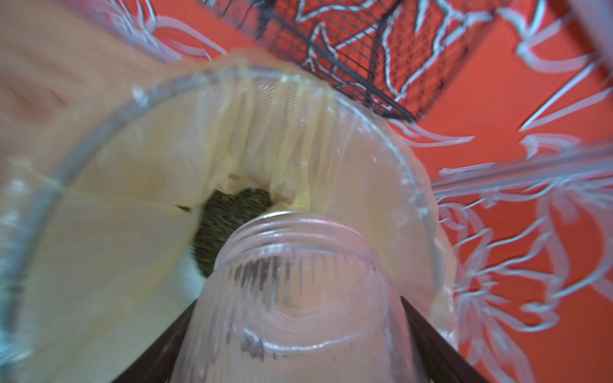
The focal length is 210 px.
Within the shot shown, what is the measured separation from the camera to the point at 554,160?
1.169ft

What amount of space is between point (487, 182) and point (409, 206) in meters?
0.401

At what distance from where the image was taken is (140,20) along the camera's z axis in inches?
14.31

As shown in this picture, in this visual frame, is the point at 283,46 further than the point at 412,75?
Yes

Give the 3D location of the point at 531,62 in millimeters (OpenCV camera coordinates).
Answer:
(275, -138, 254)

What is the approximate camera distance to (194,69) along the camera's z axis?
4.89 inches

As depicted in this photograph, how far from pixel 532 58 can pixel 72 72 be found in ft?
2.068

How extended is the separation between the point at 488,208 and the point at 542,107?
186 millimetres

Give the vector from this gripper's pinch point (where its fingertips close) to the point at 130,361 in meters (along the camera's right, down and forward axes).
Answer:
(-0.096, 0.041, 0.024)

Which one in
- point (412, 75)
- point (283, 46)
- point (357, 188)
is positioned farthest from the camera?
point (283, 46)

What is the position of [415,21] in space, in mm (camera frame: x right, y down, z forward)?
(135, -180, 250)

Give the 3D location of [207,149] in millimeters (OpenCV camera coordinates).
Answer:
(-72, -27, 168)

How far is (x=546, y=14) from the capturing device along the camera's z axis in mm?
214

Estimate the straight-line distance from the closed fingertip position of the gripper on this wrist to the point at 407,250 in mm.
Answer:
108

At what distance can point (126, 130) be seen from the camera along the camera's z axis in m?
0.108

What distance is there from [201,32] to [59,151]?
0.358 m

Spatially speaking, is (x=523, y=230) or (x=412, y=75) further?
(x=523, y=230)

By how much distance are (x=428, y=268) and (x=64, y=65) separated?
1.762ft

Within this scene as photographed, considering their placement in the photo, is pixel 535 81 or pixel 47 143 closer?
pixel 47 143

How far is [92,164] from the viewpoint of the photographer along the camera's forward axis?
100 mm

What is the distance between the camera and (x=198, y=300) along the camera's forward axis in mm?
86

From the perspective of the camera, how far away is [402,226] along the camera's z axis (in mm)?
170

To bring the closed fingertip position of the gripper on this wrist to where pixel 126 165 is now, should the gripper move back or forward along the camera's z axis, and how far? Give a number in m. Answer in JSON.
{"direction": "forward", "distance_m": 0.025}

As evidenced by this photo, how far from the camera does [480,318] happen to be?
1.204 feet

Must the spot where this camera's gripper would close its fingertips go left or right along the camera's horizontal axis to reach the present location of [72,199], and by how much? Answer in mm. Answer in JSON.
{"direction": "left", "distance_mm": 104}

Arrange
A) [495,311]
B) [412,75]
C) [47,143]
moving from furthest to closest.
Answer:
1. [495,311]
2. [412,75]
3. [47,143]

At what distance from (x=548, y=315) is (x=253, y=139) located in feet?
1.509
